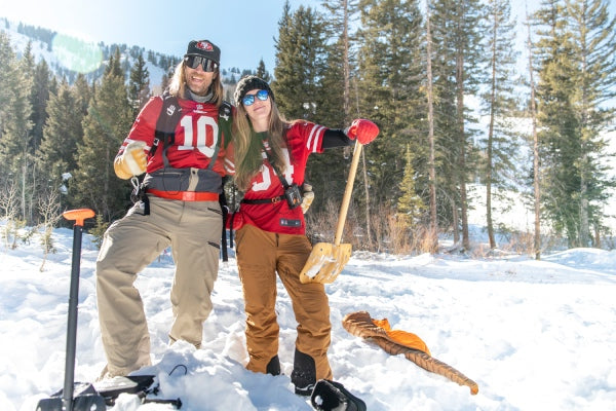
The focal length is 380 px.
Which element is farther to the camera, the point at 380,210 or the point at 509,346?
the point at 380,210

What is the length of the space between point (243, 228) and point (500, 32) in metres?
24.0

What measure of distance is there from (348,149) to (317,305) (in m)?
14.8

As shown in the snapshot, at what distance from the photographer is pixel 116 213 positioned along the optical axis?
72.0ft

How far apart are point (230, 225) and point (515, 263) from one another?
8.79 meters

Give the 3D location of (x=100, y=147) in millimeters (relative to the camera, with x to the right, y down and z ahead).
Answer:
(-12500, -3488, 23141)

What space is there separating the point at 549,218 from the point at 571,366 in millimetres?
22106

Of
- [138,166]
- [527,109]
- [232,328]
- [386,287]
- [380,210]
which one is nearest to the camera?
[138,166]

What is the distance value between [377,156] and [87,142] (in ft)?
56.3

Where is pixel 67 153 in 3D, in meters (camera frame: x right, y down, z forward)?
(-17.71, -3.81, 28.31)

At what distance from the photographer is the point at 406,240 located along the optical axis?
13008 mm

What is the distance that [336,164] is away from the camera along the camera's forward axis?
1908 cm

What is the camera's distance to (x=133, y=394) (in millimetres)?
1980

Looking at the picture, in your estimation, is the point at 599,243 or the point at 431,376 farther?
the point at 599,243

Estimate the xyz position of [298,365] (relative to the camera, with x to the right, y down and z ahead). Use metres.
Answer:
(-0.07, 1.12, 2.70)

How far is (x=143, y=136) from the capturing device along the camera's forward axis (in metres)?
2.83

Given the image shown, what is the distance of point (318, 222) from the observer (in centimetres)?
1449

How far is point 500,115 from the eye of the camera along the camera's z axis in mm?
21688

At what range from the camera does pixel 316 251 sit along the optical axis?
2.79 m

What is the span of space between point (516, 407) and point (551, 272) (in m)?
7.18

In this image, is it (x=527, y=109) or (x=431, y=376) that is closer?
(x=431, y=376)

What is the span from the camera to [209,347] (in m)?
3.22

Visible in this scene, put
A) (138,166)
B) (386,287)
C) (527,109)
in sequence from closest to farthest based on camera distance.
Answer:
(138,166) < (386,287) < (527,109)
